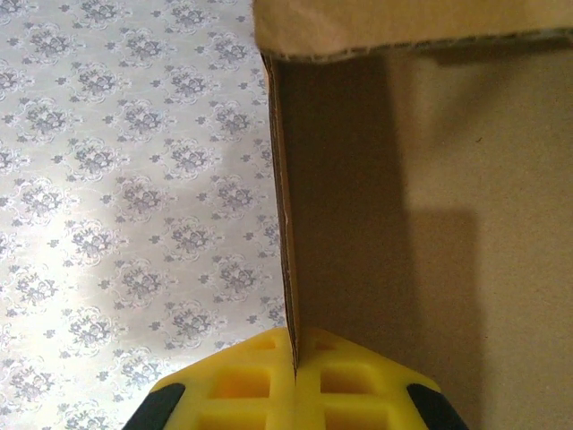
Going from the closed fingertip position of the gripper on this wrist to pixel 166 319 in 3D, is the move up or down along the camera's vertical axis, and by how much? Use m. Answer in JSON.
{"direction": "down", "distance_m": 0.105}

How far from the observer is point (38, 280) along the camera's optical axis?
1.495 ft

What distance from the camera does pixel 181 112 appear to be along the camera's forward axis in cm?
52.0

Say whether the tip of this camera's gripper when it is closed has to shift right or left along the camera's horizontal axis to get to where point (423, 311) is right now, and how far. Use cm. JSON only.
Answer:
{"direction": "right", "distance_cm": 5.0}

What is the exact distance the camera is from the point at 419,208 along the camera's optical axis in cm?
13.7

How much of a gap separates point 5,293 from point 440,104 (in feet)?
1.79

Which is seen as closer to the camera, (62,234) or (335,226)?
(335,226)

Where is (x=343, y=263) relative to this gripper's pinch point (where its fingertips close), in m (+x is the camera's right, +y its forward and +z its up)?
(0.017, 0.033, 0.018)

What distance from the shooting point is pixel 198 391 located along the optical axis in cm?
6.1

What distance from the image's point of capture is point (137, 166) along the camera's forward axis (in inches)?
19.60

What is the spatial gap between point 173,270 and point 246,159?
0.624 feet

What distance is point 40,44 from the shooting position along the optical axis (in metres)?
0.50

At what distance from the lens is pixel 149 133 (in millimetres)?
507

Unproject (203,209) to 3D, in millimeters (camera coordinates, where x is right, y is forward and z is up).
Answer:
(-125, 503, 9)

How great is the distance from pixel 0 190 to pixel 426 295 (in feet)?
1.82

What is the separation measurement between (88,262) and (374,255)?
0.46 metres

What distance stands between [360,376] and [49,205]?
20.80 inches

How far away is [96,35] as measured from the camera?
0.52m

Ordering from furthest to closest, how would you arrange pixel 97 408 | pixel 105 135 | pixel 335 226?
pixel 105 135 > pixel 97 408 > pixel 335 226

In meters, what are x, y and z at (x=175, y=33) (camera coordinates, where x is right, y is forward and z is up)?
(-0.179, 0.538, 0.281)

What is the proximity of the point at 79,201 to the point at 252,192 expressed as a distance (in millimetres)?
238

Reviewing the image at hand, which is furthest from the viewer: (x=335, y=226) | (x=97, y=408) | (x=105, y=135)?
(x=105, y=135)

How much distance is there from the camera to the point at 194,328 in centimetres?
47.6

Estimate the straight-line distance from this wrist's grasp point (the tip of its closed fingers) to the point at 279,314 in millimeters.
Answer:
416

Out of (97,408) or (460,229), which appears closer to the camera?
(460,229)

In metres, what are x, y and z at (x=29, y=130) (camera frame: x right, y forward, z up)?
(-0.363, 0.483, 0.118)

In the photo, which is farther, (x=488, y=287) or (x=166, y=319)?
(x=166, y=319)
